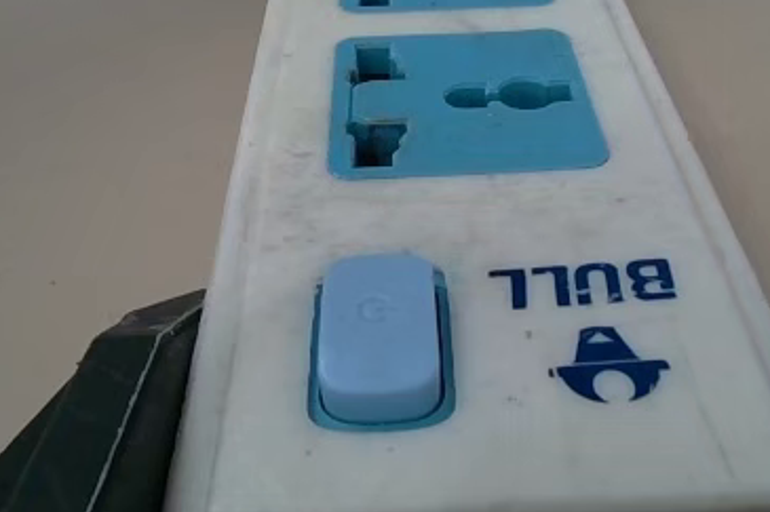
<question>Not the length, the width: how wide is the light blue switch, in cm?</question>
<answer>1.0 centimeters</answer>
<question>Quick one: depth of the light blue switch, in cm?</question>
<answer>7.0 centimeters</answer>
